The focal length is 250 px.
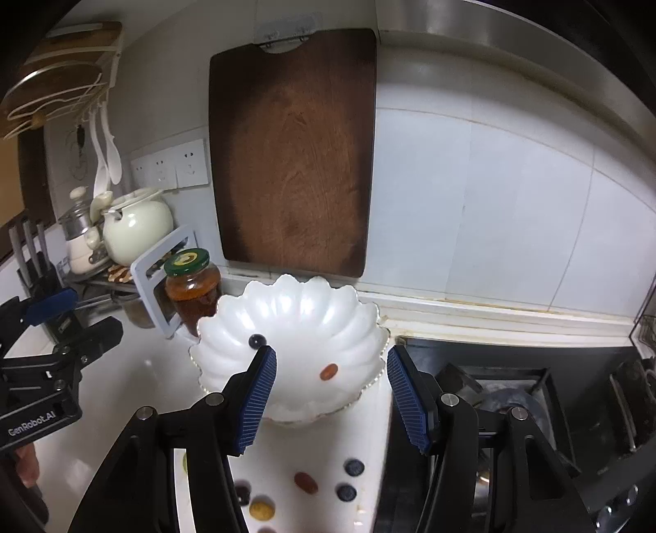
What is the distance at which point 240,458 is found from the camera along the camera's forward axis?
0.784 ft

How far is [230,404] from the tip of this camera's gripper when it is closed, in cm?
6.6

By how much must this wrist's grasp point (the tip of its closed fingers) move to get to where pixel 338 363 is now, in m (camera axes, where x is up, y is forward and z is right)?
(-0.085, 0.236, 0.008)

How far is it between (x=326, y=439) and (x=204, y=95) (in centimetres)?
56.7

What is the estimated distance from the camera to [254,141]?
32.4 centimetres

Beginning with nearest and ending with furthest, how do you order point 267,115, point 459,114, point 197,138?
point 459,114, point 267,115, point 197,138

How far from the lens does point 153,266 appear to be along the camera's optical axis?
361mm

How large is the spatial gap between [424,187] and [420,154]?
0.05 meters

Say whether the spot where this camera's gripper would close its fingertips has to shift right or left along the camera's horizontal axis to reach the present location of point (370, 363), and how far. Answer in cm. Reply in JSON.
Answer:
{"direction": "right", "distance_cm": 5.1}

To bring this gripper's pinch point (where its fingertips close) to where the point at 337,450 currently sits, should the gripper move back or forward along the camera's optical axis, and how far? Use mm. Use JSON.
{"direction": "forward", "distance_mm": 129}

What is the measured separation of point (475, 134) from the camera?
271 mm

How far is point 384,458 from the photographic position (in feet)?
0.80

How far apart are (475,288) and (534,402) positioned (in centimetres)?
23.1

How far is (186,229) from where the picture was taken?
1.428ft

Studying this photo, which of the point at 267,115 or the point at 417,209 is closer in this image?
the point at 267,115

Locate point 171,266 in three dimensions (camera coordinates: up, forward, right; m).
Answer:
(0.024, 0.342, -0.254)

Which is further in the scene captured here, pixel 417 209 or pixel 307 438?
pixel 417 209

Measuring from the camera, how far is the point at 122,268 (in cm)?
37.4

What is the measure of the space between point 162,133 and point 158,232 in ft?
0.69

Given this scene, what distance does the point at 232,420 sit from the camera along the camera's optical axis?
6.7 cm

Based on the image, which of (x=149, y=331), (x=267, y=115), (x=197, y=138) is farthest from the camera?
(x=149, y=331)

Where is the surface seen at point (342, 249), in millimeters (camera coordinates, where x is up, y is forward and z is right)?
(49, 387, 17)

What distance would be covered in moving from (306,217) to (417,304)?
245mm

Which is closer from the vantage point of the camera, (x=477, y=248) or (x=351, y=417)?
(x=351, y=417)

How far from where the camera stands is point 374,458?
24.5 centimetres

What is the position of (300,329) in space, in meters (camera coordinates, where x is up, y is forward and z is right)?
(-0.081, 0.427, -0.053)

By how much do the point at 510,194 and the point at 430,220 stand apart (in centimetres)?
14.2
